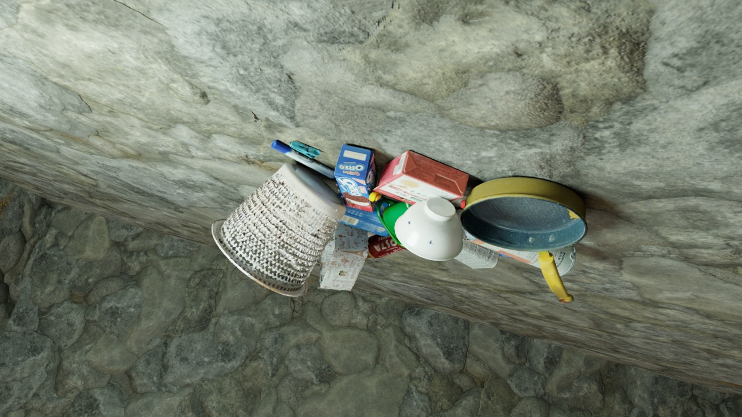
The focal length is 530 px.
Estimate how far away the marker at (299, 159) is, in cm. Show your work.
Opposite edges: (271, 142), (334, 175)
Physical size parallel to the image plane: about 13.3 cm
Size in pixels = sqrt((334 - 271)^2 + (175 - 142)^2) = 71 px
Distance from the camera = focal length * physical size / size in pixels = 530 * 13.3 / 71 = 99.3 cm
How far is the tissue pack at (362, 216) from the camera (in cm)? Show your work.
Opposite edges: (341, 218), (388, 233)
Physical size parallel to the image plane: about 10.6 cm
Size in pixels = sqrt((388 - 341)^2 + (233 - 218)^2) = 49 px
Distance from the camera = focal length * physical size / size in pixels = 530 * 10.6 / 49 = 114.7 cm
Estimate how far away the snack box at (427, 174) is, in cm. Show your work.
Opposite edges: (384, 166), (463, 198)
Physical size parallel to the image plane: about 14.3 cm
Size in pixels = sqrt((463 - 384)^2 + (198 - 166)^2) = 85 px
Distance from the camera = focal length * physical size / size in pixels = 530 * 14.3 / 85 = 89.2 cm
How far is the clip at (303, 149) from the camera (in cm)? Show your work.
Opposite edges: (289, 142), (319, 155)
Physical size parallel to the image plane: about 5.7 cm
Size in pixels = sqrt((319 - 289)^2 + (155 - 142)^2) = 33 px
Distance from the camera = focal length * physical size / size in pixels = 530 * 5.7 / 33 = 91.5 cm
